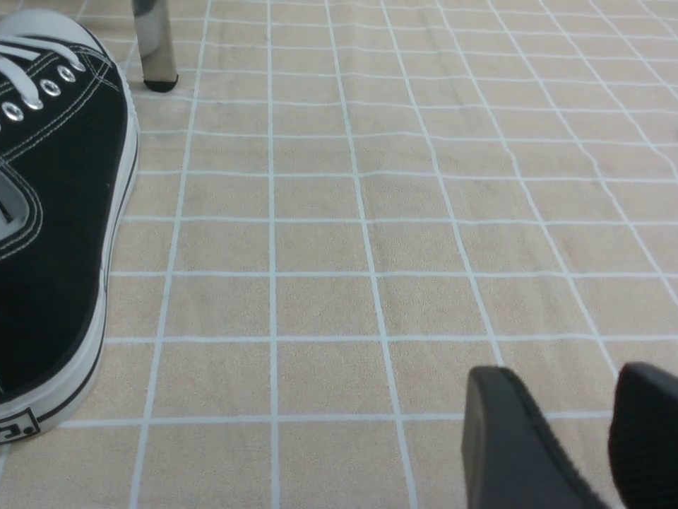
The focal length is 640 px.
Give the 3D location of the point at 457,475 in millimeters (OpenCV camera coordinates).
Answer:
(44, 83, 242)

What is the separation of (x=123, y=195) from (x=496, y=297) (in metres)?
0.197

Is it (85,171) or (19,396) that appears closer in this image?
(19,396)

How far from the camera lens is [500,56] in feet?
1.697

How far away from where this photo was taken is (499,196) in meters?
0.379

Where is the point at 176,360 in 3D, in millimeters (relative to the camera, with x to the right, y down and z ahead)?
(-70, 46, 273)

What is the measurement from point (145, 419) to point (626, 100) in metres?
0.401

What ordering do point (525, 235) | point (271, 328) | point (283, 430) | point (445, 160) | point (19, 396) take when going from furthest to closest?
point (445, 160)
point (525, 235)
point (271, 328)
point (283, 430)
point (19, 396)

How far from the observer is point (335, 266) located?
0.325 metres

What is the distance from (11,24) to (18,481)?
0.735 feet

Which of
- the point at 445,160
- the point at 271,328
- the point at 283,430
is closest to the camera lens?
the point at 283,430

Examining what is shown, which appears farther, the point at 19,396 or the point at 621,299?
the point at 621,299

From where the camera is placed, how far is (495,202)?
0.373 metres

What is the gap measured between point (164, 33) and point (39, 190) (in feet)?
0.737

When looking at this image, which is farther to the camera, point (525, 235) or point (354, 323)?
point (525, 235)

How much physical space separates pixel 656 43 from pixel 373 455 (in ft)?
1.532

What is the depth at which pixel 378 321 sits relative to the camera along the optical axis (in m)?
0.298

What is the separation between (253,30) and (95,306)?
34.2cm

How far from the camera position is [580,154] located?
41.8 cm

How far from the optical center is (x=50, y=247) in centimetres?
22.7

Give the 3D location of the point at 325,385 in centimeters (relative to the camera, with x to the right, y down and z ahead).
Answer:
(-0.6, 5.5, 26.9)

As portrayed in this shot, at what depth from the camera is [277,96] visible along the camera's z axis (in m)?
0.450

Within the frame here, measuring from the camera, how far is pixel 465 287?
320mm
